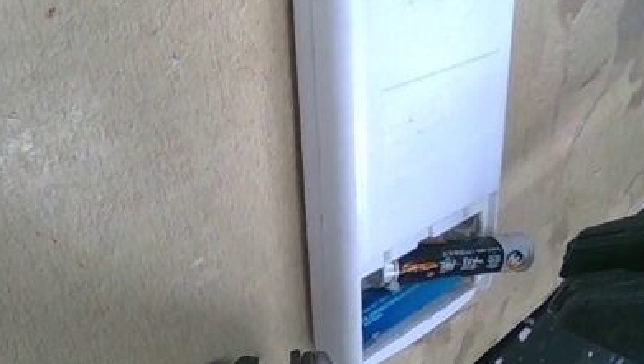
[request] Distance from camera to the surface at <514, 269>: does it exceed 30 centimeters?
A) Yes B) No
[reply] B
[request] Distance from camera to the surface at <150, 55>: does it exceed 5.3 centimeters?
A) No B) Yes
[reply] B
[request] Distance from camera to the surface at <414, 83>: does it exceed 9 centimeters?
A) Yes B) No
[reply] A
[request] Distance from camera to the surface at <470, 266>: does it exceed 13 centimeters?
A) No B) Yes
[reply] B
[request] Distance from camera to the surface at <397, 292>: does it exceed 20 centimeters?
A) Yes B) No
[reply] B
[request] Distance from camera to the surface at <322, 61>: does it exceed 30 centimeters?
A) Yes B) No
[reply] B
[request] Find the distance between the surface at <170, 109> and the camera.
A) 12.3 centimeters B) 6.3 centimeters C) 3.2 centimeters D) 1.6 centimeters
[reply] A
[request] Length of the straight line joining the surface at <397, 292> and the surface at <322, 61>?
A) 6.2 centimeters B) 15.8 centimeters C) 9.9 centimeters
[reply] A
